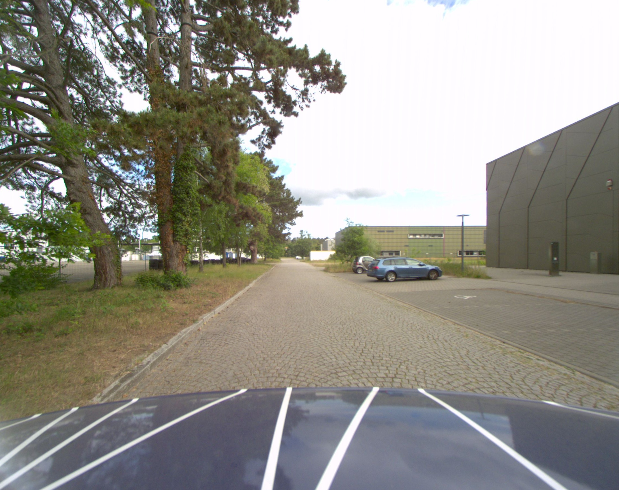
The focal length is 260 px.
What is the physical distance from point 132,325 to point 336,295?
7731 millimetres

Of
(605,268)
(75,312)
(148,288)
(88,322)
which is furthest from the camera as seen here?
(605,268)

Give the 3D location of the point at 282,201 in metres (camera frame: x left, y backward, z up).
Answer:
(3.36, -30.94, 5.20)

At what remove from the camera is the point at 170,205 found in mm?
9273

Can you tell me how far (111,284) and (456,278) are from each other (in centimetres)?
1937

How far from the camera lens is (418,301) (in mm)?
10255

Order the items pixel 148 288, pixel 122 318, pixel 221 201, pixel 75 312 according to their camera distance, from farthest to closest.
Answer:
pixel 221 201, pixel 148 288, pixel 75 312, pixel 122 318

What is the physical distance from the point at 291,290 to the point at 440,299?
6.37 m

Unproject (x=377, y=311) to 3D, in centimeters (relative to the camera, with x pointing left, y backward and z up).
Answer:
(-207, -802, -206)

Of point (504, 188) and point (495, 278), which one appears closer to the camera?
point (495, 278)

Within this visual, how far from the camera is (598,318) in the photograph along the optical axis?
7.36m

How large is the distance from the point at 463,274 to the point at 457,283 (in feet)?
11.2

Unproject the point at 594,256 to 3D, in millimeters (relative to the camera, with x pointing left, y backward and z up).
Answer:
(-16889, -16681, -711)

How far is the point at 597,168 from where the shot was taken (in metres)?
17.6

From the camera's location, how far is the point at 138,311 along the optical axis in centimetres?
598

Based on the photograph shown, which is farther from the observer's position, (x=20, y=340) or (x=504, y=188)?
(x=504, y=188)

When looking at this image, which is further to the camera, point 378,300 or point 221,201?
point 221,201

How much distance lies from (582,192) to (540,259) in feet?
16.9

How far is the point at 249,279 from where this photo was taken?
51.2ft

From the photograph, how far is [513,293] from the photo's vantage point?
37.7 feet

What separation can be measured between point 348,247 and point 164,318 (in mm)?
22962

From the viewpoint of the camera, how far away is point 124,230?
44.4 ft

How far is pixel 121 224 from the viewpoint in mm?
13333
